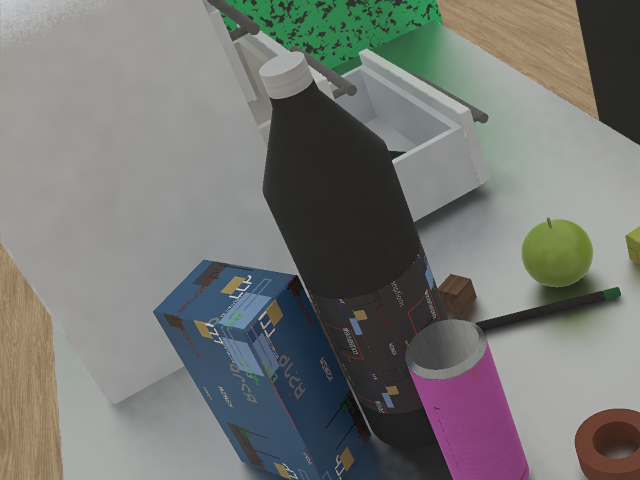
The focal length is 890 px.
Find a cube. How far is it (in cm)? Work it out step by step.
Pixel: (457, 293)
Edges: (444, 282), (470, 304)
Span in pixels = sqrt((470 - 444)**2 + (304 - 282)**2) = 34 px
Physical span ~ 3.1 cm
Depth = focal length * physical span / span in pixels = 890 * 3.1 / 34 = 81.1 cm
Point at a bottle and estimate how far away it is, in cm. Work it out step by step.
Pixel: (351, 245)
Edges: (298, 270), (415, 228)
Span in pixels = sqrt((415 - 298)**2 + (270 - 228)**2) = 124 px
Physical span ~ 8.5 cm
Depth = focal length * physical span / span in pixels = 890 * 8.5 / 124 = 61.0 cm
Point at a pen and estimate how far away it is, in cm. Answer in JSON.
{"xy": [549, 308], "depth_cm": 74.5}
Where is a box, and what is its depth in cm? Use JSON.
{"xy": [265, 369], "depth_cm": 60.3}
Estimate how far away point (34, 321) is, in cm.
267.3
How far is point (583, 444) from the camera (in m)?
0.609
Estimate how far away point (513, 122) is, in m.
1.018
